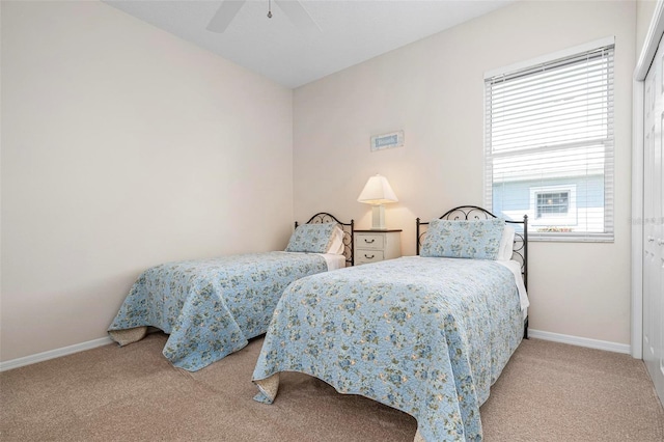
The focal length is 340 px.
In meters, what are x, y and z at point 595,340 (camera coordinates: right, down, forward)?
(1.99, 0.90, 2.58)

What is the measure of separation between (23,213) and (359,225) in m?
2.96

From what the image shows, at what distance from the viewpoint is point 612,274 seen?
2516mm

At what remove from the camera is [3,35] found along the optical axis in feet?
7.81

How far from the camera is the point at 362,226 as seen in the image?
395 centimetres

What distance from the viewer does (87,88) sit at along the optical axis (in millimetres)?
2783

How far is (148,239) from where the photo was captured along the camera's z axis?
3.14 m

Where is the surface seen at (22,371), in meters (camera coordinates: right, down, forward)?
(-2.11, 1.03, 2.33)

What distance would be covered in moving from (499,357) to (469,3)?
9.20 ft

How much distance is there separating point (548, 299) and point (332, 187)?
2.50 metres

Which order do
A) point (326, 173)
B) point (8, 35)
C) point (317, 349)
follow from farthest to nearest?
point (326, 173) → point (8, 35) → point (317, 349)

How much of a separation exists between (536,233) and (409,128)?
5.16 ft

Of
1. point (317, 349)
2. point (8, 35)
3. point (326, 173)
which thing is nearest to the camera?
point (317, 349)

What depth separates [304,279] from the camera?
194cm

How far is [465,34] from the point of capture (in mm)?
3182

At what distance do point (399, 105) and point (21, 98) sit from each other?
3191 millimetres

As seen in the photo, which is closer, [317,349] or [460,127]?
[317,349]

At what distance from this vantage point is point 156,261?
10.5 ft

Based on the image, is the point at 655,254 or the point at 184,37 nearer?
the point at 655,254

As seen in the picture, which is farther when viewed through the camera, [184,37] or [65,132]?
[184,37]

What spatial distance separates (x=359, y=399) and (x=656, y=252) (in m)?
1.84

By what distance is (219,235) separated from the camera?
373 centimetres

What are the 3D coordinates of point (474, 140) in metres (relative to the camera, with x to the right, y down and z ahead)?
(1.30, -0.74, 3.13)
